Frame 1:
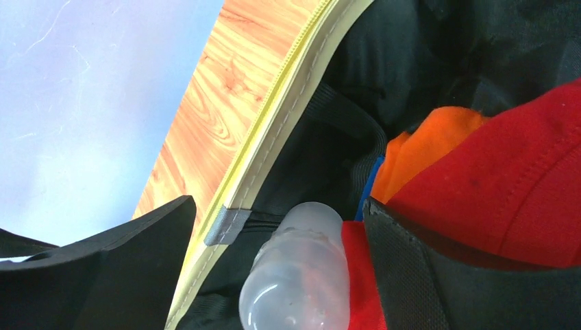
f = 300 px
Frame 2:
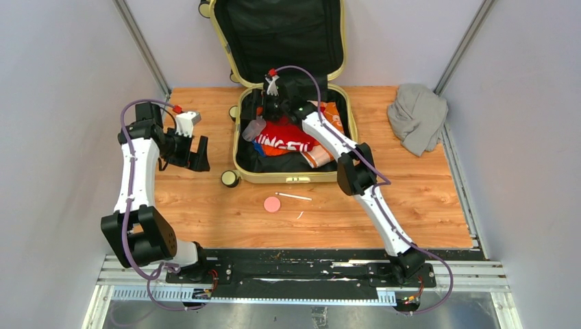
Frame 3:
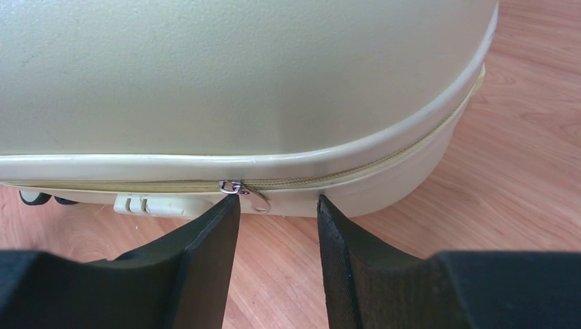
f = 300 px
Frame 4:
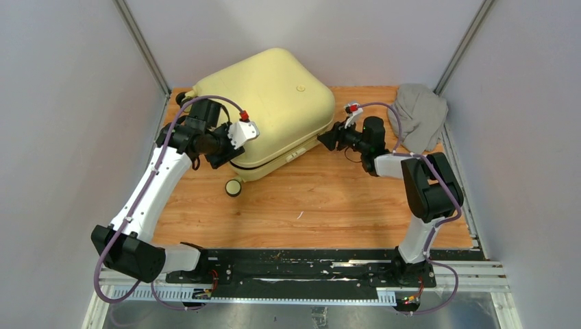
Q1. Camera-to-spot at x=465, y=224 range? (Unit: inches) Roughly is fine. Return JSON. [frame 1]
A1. {"value_in": 5}

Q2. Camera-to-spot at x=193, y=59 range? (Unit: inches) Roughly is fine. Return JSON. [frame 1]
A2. {"value_in": 20}

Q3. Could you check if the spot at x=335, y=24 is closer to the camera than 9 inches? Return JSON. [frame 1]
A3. {"value": true}

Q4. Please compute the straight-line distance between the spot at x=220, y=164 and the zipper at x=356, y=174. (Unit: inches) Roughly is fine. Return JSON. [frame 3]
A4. {"value_in": 2}

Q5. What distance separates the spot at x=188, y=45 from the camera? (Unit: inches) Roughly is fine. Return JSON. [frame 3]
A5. {"value_in": 4}

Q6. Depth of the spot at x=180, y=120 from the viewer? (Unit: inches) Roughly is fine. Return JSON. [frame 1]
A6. {"value_in": 19}

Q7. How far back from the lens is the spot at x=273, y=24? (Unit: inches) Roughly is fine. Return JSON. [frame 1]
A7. {"value_in": 14}

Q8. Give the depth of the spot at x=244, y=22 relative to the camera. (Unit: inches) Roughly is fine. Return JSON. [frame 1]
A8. {"value_in": 15}

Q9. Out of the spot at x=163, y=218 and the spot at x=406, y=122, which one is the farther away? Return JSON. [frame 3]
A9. {"value": "spot at x=163, y=218"}

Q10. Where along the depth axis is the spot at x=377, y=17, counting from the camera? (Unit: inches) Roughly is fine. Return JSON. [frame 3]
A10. {"value_in": 3}

